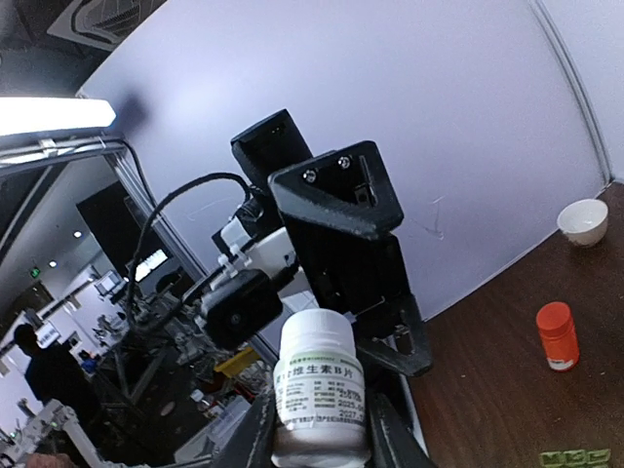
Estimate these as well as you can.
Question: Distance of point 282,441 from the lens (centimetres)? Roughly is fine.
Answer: Looks like 7 centimetres.

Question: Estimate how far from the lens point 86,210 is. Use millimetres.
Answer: That's 687 millimetres.

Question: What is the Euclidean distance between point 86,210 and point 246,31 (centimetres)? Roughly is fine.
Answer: Somewhere around 57 centimetres.

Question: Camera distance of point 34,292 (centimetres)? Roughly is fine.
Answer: The depth is 357 centimetres.

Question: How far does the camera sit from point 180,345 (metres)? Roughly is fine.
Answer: Somewhere near 1.28 metres.

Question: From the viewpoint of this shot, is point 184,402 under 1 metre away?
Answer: No.

